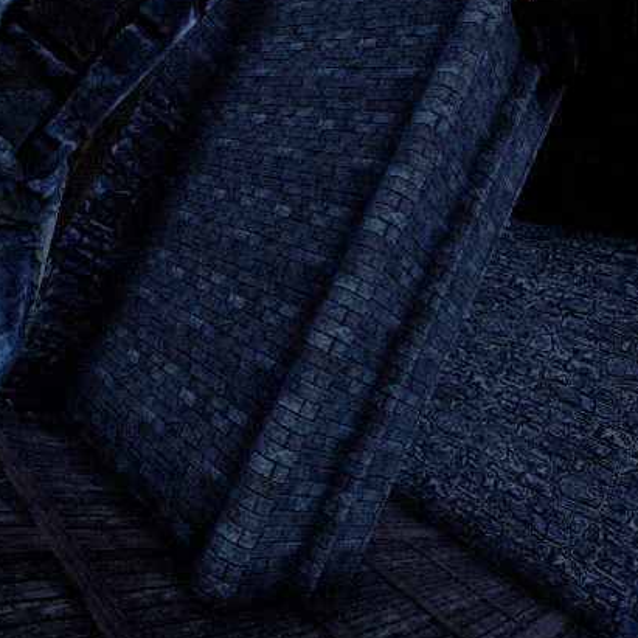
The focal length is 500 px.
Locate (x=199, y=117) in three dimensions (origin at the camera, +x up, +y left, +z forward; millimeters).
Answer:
(3936, 2330, 9039)

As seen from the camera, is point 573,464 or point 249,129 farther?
point 573,464

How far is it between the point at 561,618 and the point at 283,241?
1134cm

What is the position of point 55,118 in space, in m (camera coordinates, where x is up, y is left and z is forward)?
(0.46, 0.60, 1.03)

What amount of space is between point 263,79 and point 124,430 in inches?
249

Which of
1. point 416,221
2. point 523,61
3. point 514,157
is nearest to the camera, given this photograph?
point 416,221

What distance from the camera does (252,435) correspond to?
20.7ft

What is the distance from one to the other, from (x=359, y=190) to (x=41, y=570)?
17.8ft

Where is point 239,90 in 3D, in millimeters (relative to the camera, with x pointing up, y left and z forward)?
(4256, 1473, 8654)

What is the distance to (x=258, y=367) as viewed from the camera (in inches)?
259

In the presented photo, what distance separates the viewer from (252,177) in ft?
25.4

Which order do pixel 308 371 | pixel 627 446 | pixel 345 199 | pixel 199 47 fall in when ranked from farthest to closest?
pixel 627 446 > pixel 199 47 > pixel 345 199 > pixel 308 371

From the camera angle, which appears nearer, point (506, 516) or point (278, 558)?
point (278, 558)

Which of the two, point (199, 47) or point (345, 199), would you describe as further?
point (199, 47)

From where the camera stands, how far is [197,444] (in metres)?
6.68

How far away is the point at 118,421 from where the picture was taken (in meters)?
7.56

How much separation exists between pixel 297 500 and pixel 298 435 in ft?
3.11

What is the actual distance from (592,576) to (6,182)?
16.2 metres

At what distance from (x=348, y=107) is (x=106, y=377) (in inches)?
227

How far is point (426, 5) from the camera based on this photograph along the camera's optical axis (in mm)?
7006

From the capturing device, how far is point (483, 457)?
15869mm

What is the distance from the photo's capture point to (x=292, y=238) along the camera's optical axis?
6941mm

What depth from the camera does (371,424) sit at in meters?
6.85
